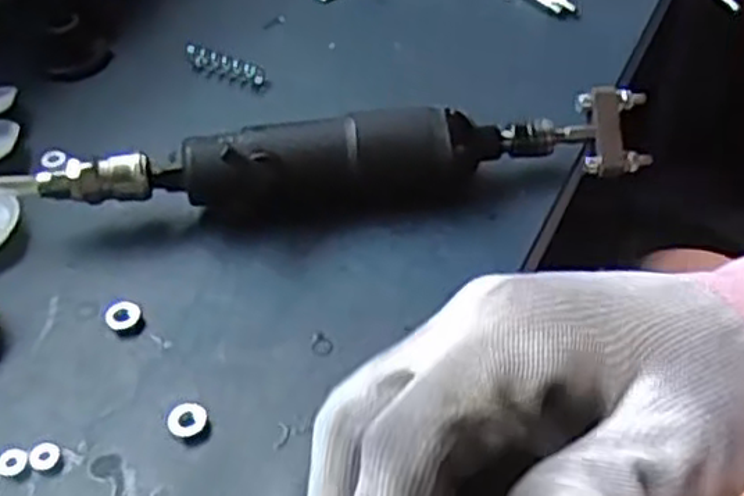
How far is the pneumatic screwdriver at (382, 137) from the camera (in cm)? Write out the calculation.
Edges: (34, 177), (621, 129)
True size across the line of sight ≈ 28.5 cm
Size in pixels = √((621 − 34)² + (177 − 129)²) = 589 px
Focal length ≈ 890 px
Distance from the camera = focal length × true size / size in pixels = 890 × 28.5 / 589 = 43.1 cm
